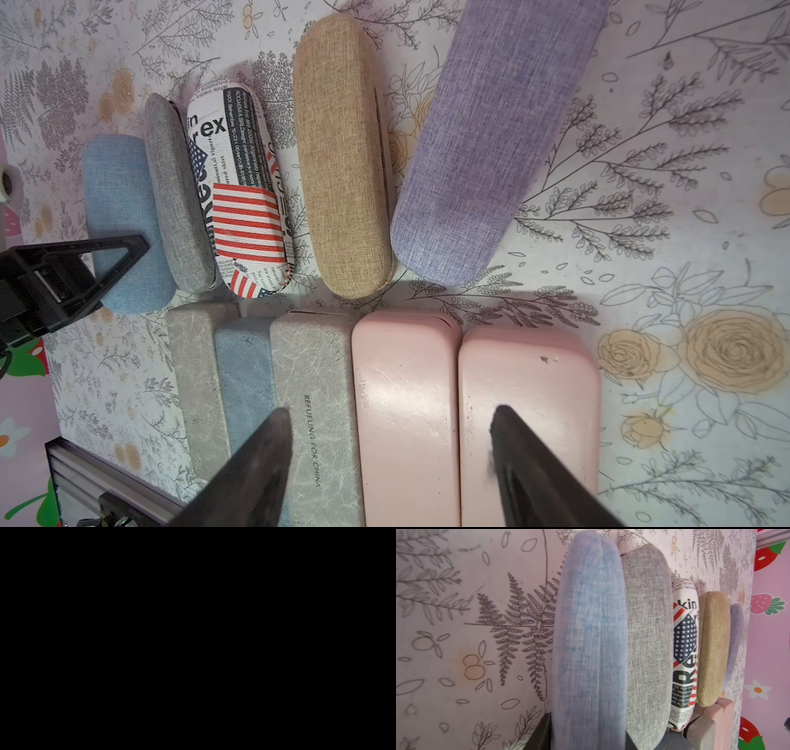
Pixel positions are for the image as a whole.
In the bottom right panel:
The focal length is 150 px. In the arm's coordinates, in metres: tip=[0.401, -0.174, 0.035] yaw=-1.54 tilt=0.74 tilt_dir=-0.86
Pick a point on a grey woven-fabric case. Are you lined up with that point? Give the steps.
Grey woven-fabric case: pixel (647, 648)
Where the gripper would land, going straight down: (567, 704)
Offset right in the image ≈ 0.049 m
Offset up in the image ≈ 0.041 m
Image right, in the arm's axes = (cos(yaw), sin(yaw)) = (cos(-1.54), sin(-1.54)) = (0.031, -1.000)
Image up, in the arm's axes = (-sin(yaw), cos(yaw)) = (1.000, 0.031)
Move = offset right · image right + offset up · image up = 0.049 · (0.031, -1.000) + 0.041 · (1.000, 0.031) = (0.043, -0.048) m
New position = tip + move = (0.401, -0.174) + (0.043, -0.048) = (0.444, -0.222) m
Length of the move = √(0.043² + (-0.048)²) = 0.064 m
Lined up (within 0.02 m)? 0.064 ≥ 0.02, so no
